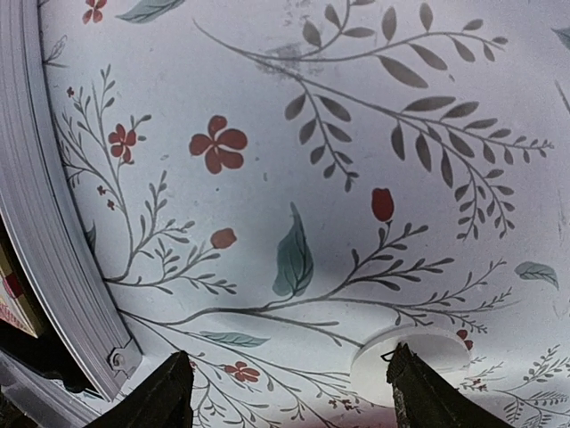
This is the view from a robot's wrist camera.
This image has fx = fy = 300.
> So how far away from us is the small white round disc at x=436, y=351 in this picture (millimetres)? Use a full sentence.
From where the picture was taken, the small white round disc at x=436, y=351 is about 94 mm away.
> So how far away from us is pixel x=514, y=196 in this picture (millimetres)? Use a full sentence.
From where the picture was taken, pixel x=514, y=196 is about 69 mm away.
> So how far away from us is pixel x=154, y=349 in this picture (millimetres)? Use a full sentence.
From where the picture was taken, pixel x=154, y=349 is about 128 mm away.
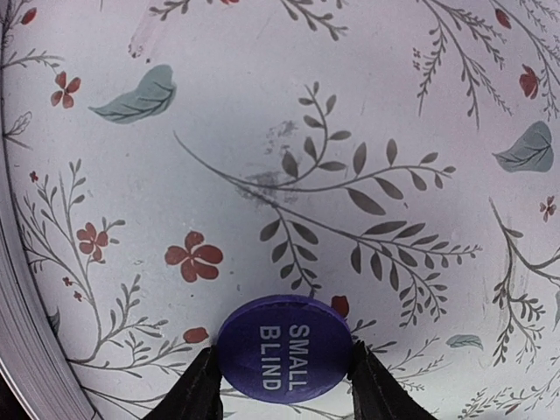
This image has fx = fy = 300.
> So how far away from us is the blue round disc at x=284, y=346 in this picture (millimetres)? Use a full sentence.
From where the picture was taken, the blue round disc at x=284, y=346 is about 87 mm away.
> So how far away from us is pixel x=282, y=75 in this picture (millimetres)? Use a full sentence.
From where the picture was taken, pixel x=282, y=75 is about 74 mm away.
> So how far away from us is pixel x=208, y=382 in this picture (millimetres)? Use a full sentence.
From where the picture was taken, pixel x=208, y=382 is about 76 mm away.
